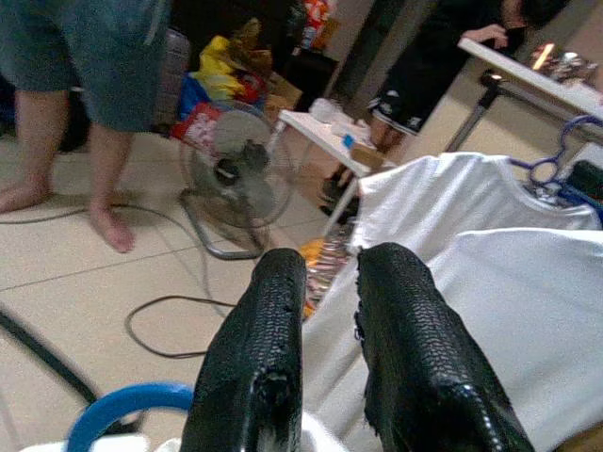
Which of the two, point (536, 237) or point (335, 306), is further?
point (335, 306)

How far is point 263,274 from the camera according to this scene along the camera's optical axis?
0.270ft

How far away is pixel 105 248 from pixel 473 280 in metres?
1.098

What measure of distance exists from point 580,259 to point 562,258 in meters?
0.018

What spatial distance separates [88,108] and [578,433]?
1.221 meters

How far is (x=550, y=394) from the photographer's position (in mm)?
486

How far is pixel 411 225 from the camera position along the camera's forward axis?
0.606 meters

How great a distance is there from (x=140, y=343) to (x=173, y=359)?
0.096m

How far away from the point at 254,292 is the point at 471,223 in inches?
22.33

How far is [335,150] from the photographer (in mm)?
1605

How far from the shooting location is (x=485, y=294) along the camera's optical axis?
0.511 metres

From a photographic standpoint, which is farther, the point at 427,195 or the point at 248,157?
the point at 248,157

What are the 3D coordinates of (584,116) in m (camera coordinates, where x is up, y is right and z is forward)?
(0.135, 0.370, 0.491)

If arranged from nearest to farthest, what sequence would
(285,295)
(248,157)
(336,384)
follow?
(285,295)
(336,384)
(248,157)

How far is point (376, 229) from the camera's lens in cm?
63.4

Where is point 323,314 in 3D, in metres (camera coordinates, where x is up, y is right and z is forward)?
(-0.178, 0.041, 0.704)

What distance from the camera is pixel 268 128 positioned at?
1302 mm

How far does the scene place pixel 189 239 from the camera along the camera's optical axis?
1396mm

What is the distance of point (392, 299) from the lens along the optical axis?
0.240 feet

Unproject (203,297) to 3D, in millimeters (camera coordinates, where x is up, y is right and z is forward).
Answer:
(-245, -309, 1191)

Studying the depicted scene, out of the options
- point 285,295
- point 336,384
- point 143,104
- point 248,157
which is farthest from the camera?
point 248,157

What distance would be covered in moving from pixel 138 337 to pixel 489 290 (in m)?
0.859

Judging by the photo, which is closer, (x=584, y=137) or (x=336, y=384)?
(x=584, y=137)
